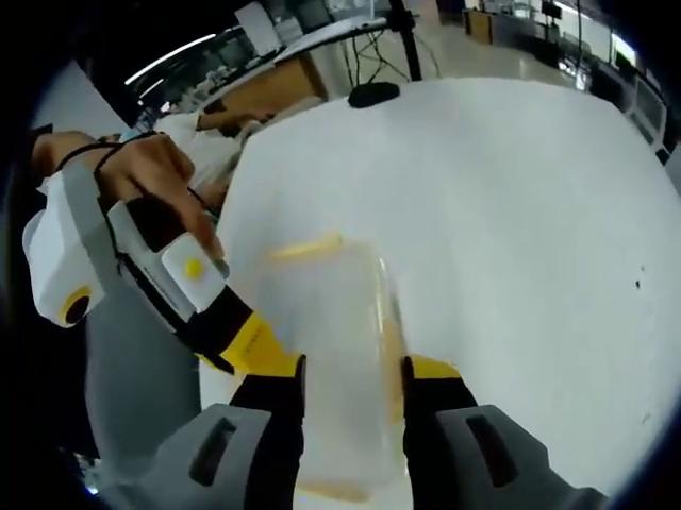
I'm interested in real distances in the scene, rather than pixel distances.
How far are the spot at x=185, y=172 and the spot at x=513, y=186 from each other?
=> 305 millimetres
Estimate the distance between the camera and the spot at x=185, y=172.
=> 104 millimetres
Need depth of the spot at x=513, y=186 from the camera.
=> 199 millimetres
